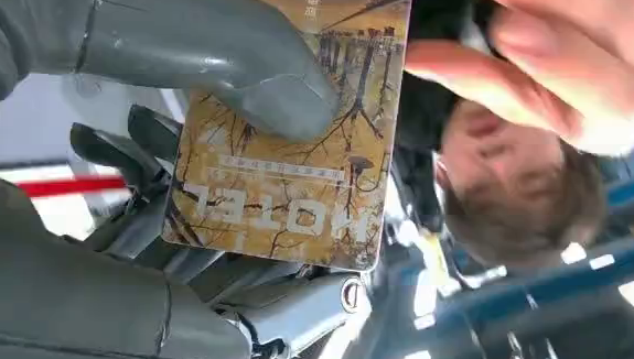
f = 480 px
Estimate the distance between the camera and the card at (281, 188). A rough figure will do. Tell me briefly. Answer: I'd estimate 122 millimeters.
Say how far the card at (281, 188) is from the spot at pixel (566, 279). A rough figure will do. Tell me briefly. Answer: They're about 4196 millimeters apart.
How far does the spot at pixel (598, 264) lie from the point of view of this shot? A rough figure will do. Tell me briefly. Answer: The depth is 3685 millimeters.
Camera distance of the spot at pixel (566, 279)? A rough figure will do. Tell me briefly. Answer: The camera is 3735 millimeters from the spot at pixel (566, 279).
Give the 3D distance separating the spot at pixel (598, 264) and the spot at pixel (281, 250). A rough figure will do. Tell me briefly. Answer: My estimate is 4245 millimeters.
So how far away from us is the spot at pixel (337, 222) in this picture? A rough figure will do. Tell me briefly. Answer: It's roughly 121 millimeters from the lens.
Need depth of the spot at pixel (281, 250) from the camera. A rough figure will do. Tell me briefly. Answer: Roughly 121 millimeters.
How far is the spot at pixel (286, 197) from where the picture was taken? A rough figure will do. Tell me briefly. Answer: 122 millimeters, roughly.
